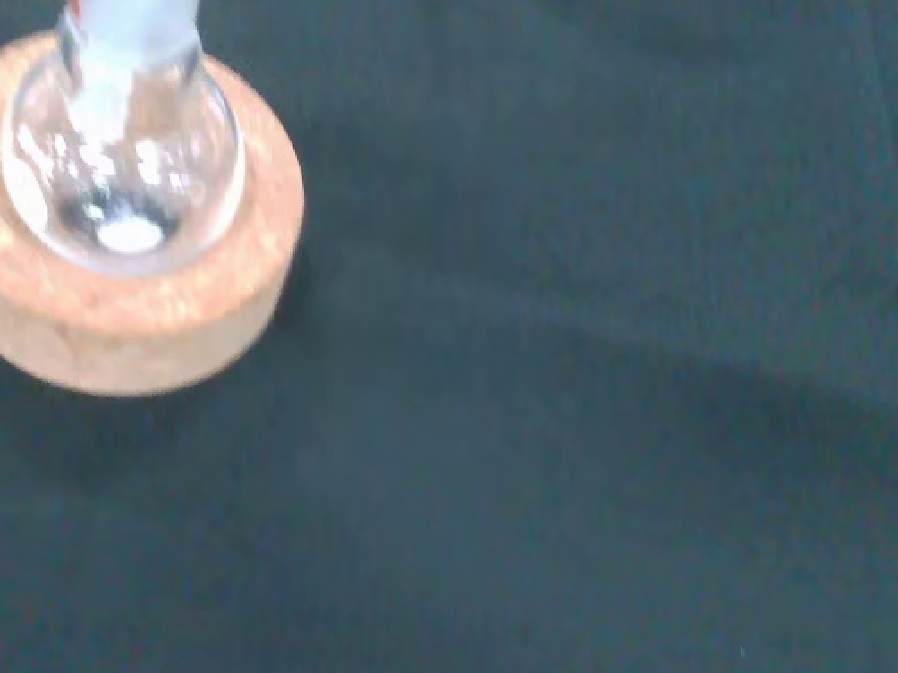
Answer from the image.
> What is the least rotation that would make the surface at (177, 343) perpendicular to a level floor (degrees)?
3
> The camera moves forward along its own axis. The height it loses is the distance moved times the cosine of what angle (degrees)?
34
